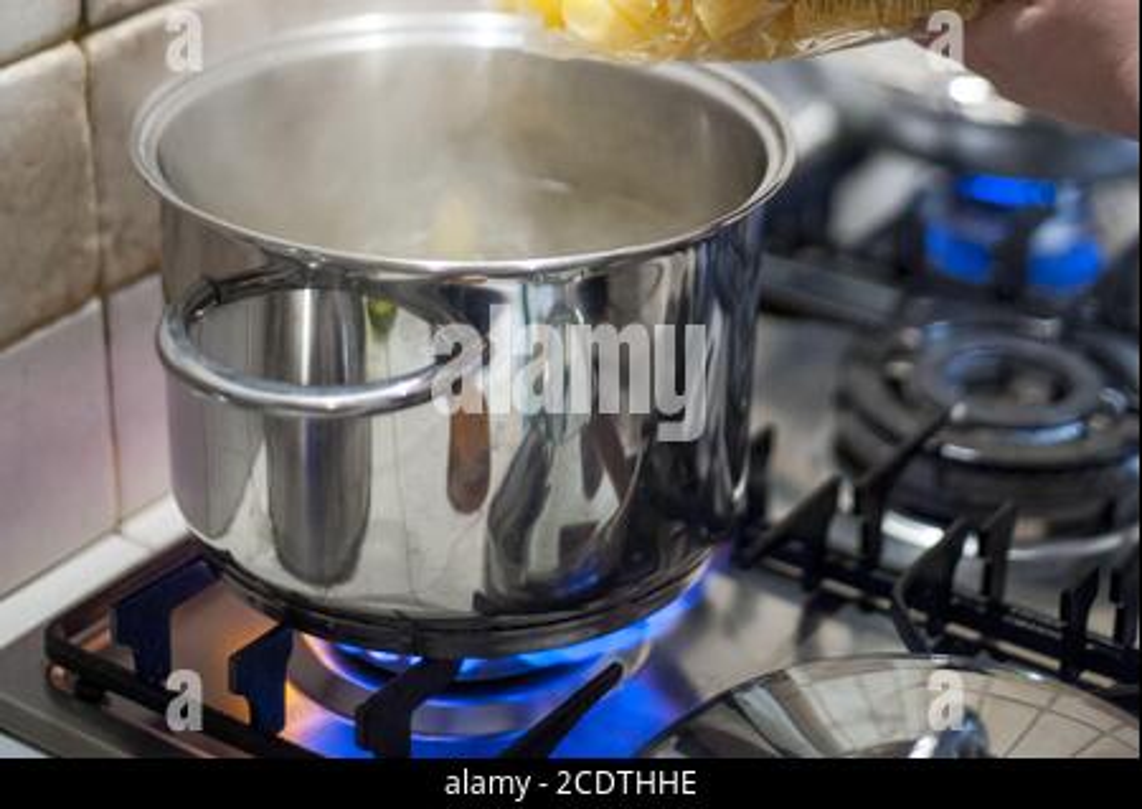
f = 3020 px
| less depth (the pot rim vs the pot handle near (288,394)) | pot handle |
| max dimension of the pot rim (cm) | 23.8 |
